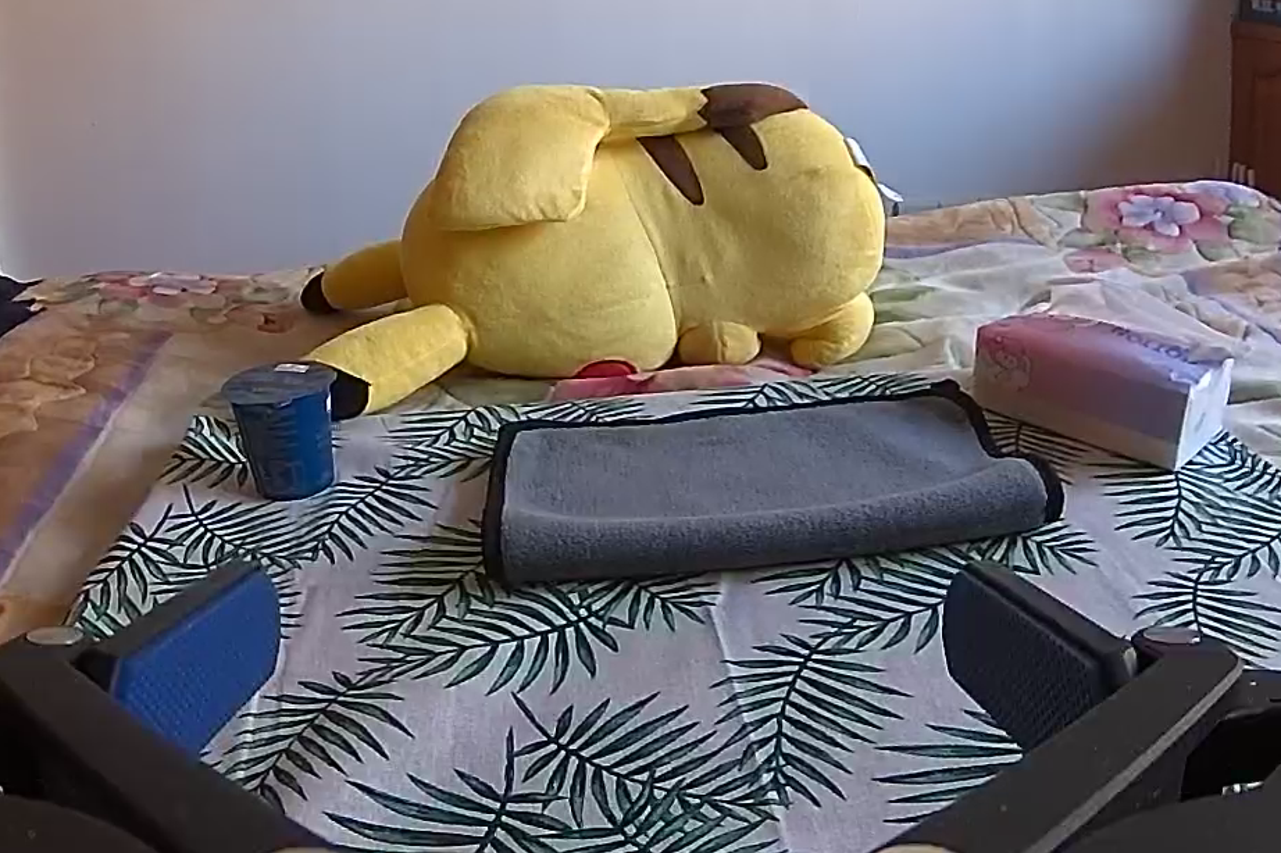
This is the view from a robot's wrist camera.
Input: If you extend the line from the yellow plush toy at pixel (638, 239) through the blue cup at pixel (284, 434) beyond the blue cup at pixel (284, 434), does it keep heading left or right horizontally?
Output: left
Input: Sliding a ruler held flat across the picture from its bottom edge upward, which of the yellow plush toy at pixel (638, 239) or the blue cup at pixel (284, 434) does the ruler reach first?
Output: the blue cup
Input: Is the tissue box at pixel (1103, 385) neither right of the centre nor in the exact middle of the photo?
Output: no
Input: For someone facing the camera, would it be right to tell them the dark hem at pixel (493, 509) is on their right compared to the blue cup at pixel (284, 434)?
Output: no
